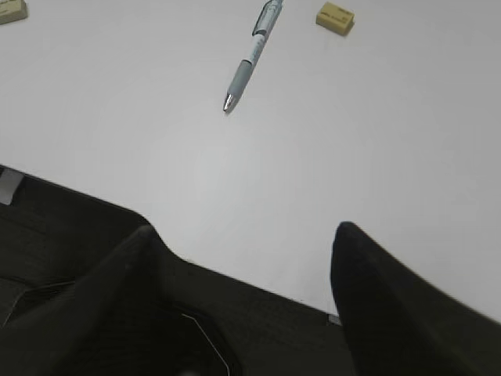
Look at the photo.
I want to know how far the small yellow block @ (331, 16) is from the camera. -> About 0.375m.
